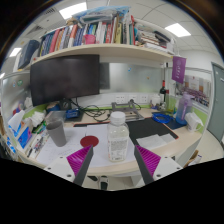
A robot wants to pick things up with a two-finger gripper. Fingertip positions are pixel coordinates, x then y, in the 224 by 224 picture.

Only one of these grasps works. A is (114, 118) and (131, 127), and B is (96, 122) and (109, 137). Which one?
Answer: A

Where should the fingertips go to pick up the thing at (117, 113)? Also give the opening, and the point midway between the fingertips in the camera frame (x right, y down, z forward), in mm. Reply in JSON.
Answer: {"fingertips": [[104, 125], [130, 126]], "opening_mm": 68, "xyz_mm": [12, 38, 230]}

